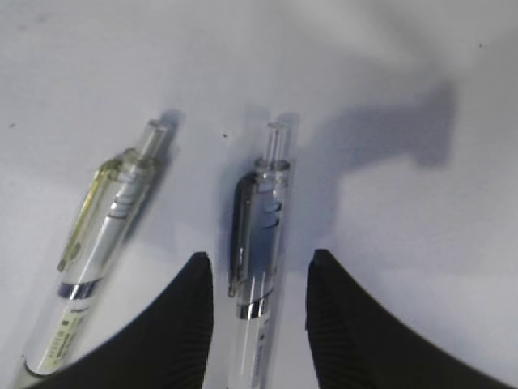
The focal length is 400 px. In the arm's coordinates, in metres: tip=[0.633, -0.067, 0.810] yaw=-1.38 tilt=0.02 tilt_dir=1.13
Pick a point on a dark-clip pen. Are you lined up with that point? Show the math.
Dark-clip pen: at (257, 252)
Going straight down, the gripper lands at: (256, 258)
Gap right in the image: about 0.000 m
Gap up in the image: about 0.002 m
Image right, in the arm's axes = (cos(yaw), sin(yaw)) = (cos(-1.38), sin(-1.38)) = (0.190, -0.982)
Image up, in the arm's axes = (-sin(yaw), cos(yaw)) = (0.982, 0.190)
Move = gap right * image right + gap up * image up = 0.000 * (0.190, -0.982) + 0.002 * (0.982, 0.190) = (0.002, 0.000) m
Target = tip + move = (0.633, -0.067) + (0.002, 0.000) = (0.635, -0.067) m
Length of the move = sqrt(0.002^2 + 0.000^2) = 0.002 m
Lined up (within 0.02 m)? 0.002 < 0.02, so yes
